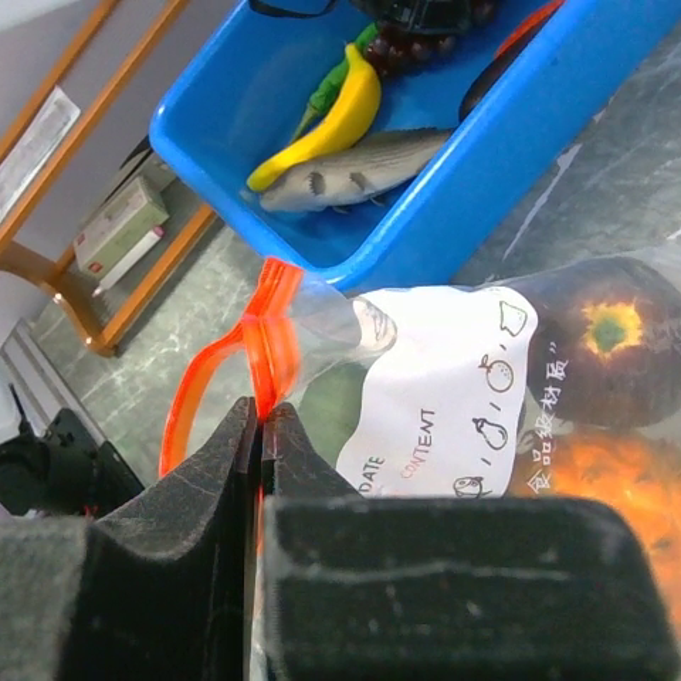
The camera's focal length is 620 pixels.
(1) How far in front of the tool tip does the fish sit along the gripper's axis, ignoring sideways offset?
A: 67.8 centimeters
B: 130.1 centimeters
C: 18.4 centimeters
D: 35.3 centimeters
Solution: D: 35.3 centimeters
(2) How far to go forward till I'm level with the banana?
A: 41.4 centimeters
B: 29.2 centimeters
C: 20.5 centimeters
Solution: A: 41.4 centimeters
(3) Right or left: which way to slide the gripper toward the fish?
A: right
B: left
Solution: A: right
